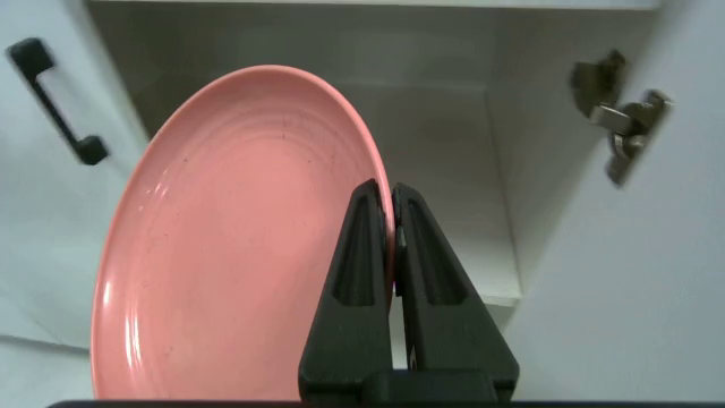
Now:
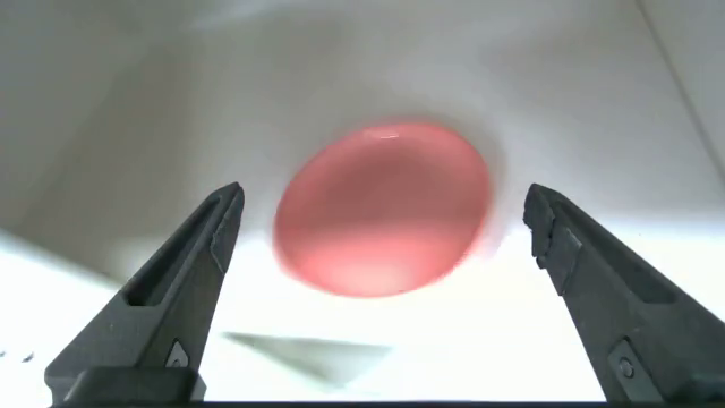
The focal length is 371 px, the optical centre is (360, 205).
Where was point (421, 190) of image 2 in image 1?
hidden
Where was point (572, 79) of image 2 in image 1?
[459, 170]
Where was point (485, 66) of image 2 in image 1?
[418, 153]
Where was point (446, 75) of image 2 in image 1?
[397, 153]
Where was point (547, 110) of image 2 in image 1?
[445, 181]
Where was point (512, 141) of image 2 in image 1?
[425, 191]
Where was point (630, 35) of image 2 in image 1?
[488, 157]
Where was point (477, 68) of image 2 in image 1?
[414, 153]
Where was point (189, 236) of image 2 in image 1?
on the gripper
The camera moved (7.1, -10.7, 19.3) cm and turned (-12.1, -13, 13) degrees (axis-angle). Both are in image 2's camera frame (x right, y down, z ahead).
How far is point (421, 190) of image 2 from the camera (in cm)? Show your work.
In image 1: hidden, so can't triangulate
Depth by eye ≈ 25.7 cm
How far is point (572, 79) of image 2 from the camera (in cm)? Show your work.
In image 1: (459, 170)
Lens distortion: small
Corrected for the turn = (459, 170) rotated by (12.1, 13, -13) degrees = (542, 46)
Shift in y = 46 - 79 = -33 px
Pixels from centre = 46 - 205 = -159 px
Depth = (focal length * move down - pixels from centre * move ahead) / shift = (371 * (-10.7) - (-159) * 19.3) / (-33) = (-3969.7 - (-3068.7)) / (-33) = -901 / (-33) = 27.3 cm
